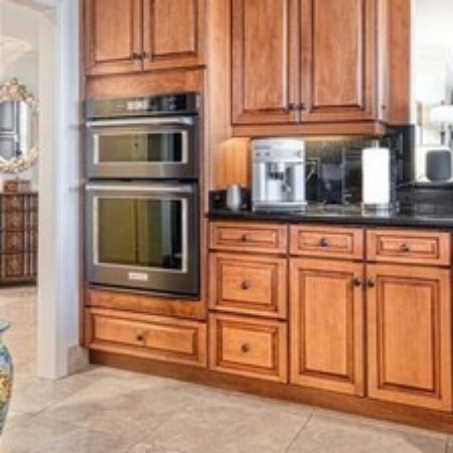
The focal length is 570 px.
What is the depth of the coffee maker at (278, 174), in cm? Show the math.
Edge pixels: (278, 138), (278, 209)
Actual size ≈ 39.0 cm
Apparent size = 209 - 138 = 71 px
Depth = focal length × actual size / apparent size = 570 × 39.0 / 71 = 313.1 cm
